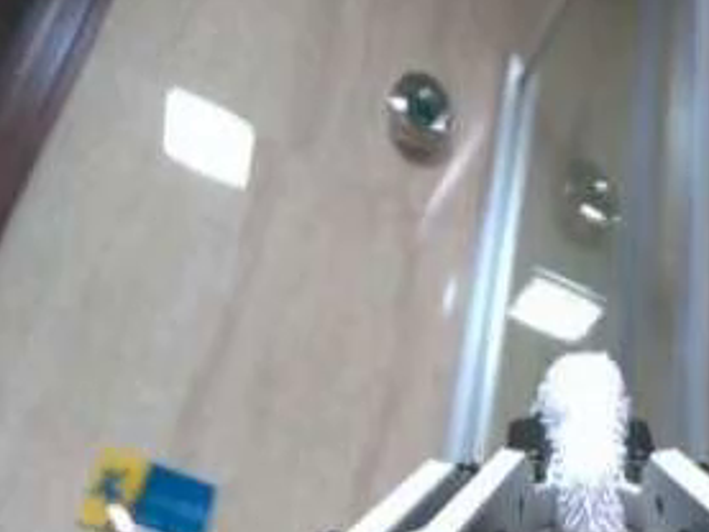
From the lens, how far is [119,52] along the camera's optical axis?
109.8cm

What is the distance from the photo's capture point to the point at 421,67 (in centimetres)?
121.7

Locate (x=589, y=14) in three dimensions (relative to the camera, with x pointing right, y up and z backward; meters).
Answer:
(0.316, 0.256, -1.072)

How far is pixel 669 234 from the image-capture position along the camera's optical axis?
646 millimetres

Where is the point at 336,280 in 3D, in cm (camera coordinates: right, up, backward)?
(-1.7, -1.2, -107.7)

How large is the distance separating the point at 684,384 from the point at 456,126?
0.668 m

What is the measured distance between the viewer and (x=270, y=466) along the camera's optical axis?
3.232 feet

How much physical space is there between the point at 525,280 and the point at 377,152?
24.3 cm

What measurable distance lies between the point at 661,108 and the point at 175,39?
26.03 inches

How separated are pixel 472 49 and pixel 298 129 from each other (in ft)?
0.988

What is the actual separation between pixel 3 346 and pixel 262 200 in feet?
0.983

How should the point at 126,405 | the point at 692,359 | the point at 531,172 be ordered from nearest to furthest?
1. the point at 692,359
2. the point at 126,405
3. the point at 531,172

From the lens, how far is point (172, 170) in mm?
1068

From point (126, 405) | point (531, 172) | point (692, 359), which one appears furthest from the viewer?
point (531, 172)

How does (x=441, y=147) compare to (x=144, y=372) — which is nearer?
(x=144, y=372)

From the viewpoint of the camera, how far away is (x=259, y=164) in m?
1.100

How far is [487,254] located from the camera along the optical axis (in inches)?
43.64

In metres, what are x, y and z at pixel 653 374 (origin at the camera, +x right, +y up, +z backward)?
(0.233, -0.065, -0.624)

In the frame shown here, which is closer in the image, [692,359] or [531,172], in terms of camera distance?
[692,359]

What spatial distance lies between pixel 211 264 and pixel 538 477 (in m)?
0.880

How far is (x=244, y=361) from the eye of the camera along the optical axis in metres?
1.014

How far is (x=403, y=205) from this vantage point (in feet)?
3.726
